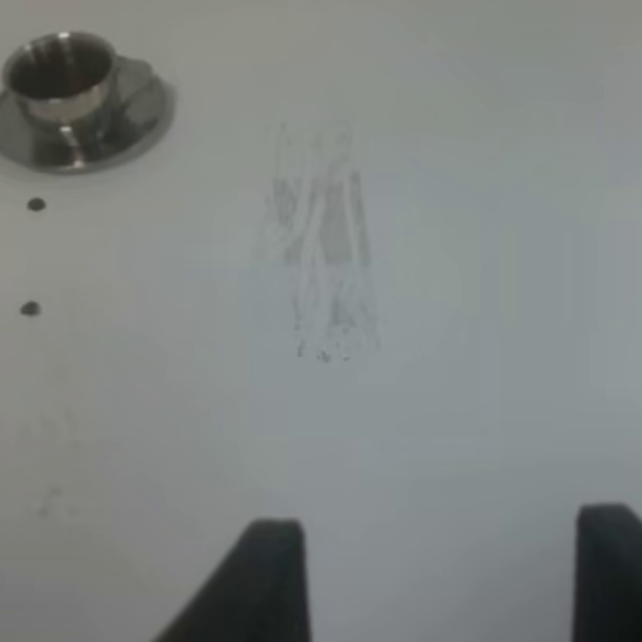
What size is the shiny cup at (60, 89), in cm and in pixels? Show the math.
Real span ≈ 5.3 cm
Endpoints: (9, 89), (116, 89)
Span in the image = 116 − 9 = 107 px
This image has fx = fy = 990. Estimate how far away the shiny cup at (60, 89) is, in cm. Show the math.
Distance from the camera = focal length × real span ÷ span in the image = 990 × 5.3 ÷ 107 = 49.0 cm
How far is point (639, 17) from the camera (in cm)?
60.2
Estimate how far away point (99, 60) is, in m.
0.527
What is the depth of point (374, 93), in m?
0.561
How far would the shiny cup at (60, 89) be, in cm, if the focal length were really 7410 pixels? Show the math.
Distance from the camera = focal length × real span ÷ span in the image = 7410 × 5.3 ÷ 107 = 367.0 cm
